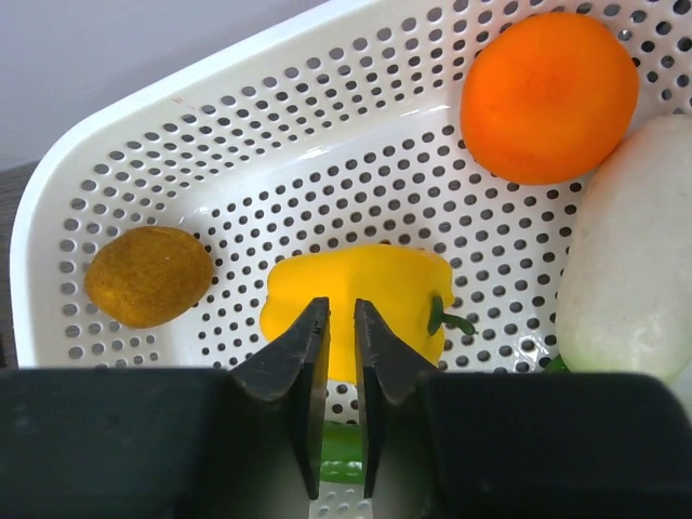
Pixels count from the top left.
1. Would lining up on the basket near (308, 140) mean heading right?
No
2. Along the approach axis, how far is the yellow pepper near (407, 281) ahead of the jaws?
1 inch
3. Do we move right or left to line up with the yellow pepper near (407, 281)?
Right
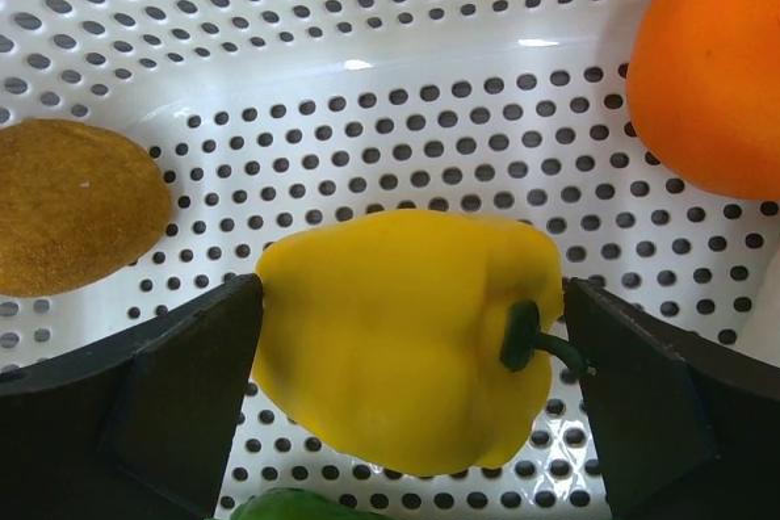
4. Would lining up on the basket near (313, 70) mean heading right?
No
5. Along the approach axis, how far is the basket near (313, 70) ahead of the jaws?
4 inches
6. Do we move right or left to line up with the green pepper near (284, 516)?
Left
